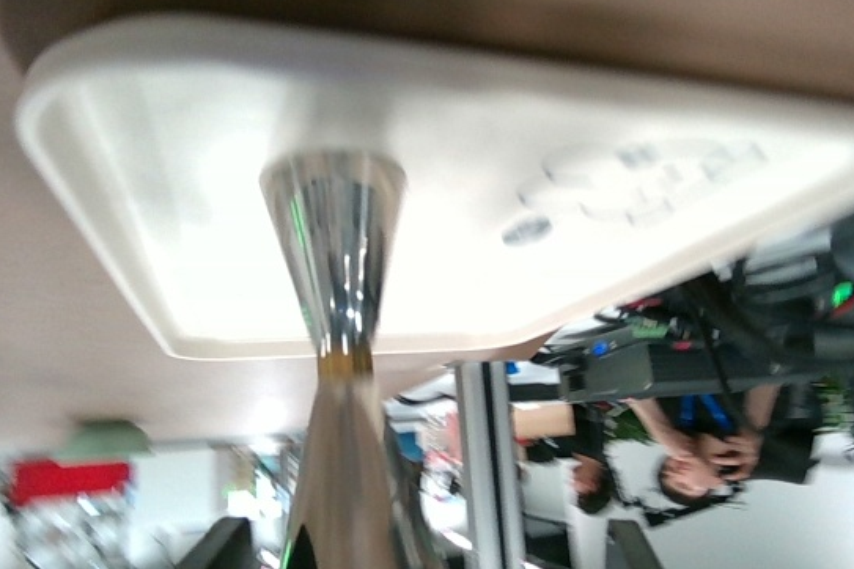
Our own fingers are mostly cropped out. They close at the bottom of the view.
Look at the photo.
Q: Relative to my fingertips, how far to the side is the steel jigger at (338, 304)?
A: 2.4 cm to the left
Q: The cream tray at (620, 117) — how much sideways and how much up or down to line up?
A: 4.8 cm to the right; 11.4 cm up
